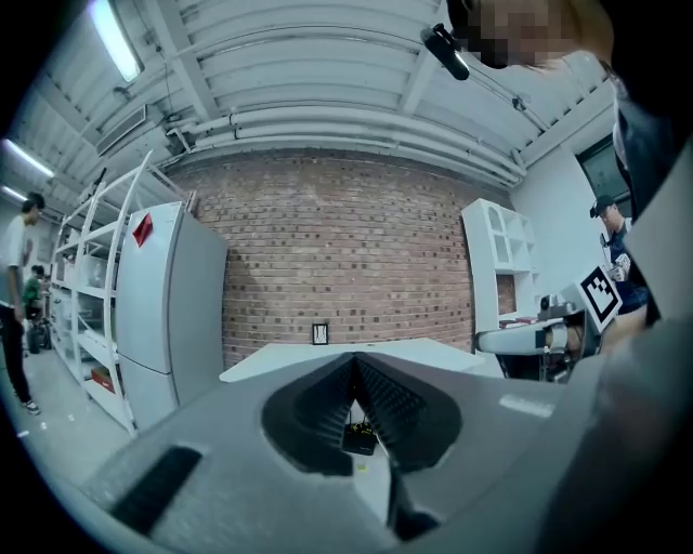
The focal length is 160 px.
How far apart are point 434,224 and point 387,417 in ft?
5.367

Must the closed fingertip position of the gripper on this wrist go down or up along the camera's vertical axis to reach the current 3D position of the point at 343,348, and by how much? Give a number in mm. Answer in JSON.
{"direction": "down", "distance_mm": 450}

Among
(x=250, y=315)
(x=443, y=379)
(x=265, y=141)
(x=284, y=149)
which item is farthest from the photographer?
(x=284, y=149)

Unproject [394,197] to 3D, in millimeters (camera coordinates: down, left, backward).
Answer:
(-694, -418, -1393)

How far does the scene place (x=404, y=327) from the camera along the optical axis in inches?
47.68

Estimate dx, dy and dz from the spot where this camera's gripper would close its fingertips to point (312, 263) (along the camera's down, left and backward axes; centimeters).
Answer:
(-12.5, 28.2, -109.4)

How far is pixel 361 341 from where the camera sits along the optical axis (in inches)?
45.46

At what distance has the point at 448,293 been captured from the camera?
130.5 centimetres

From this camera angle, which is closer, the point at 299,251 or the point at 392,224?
the point at 299,251

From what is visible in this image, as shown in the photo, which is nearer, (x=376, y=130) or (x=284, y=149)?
(x=376, y=130)

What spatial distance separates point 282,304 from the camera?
112.9 centimetres

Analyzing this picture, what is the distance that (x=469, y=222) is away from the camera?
1311 mm

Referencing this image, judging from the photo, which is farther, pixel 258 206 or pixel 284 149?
pixel 284 149

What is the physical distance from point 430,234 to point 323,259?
97.7 cm

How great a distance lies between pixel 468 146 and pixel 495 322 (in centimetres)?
170.0

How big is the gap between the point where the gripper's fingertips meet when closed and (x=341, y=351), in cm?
97.1

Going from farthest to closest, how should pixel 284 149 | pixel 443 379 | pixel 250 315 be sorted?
1. pixel 284 149
2. pixel 250 315
3. pixel 443 379

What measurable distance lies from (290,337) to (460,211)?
1992 mm

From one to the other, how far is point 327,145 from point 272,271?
133.5 centimetres

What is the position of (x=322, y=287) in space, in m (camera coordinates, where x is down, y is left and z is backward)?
(0.105, 0.197, -1.186)

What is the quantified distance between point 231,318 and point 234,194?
3.539ft

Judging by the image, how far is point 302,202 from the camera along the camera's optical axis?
1.274 m

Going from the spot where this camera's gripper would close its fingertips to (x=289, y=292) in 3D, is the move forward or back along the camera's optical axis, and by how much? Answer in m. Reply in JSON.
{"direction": "forward", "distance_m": 1.040}

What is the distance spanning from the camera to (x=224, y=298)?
3.528 feet

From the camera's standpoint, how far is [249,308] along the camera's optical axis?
3.581ft

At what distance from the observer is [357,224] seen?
1.300m

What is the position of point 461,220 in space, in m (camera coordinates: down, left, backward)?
(-0.550, -1.171, -1.463)
